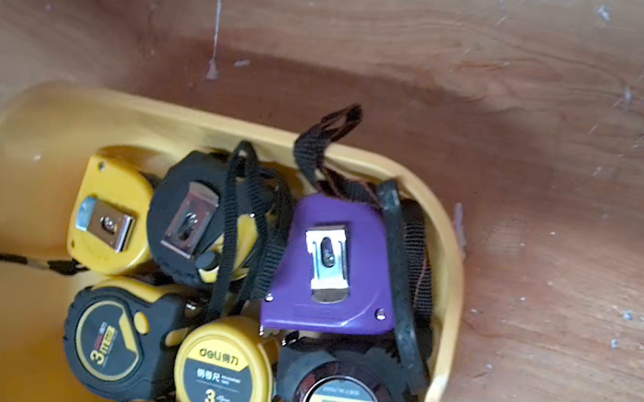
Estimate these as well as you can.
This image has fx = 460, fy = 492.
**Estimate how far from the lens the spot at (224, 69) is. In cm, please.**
30.0 cm

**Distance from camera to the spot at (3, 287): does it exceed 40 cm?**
No

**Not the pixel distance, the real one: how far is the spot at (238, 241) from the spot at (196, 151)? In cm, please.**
5.7 cm

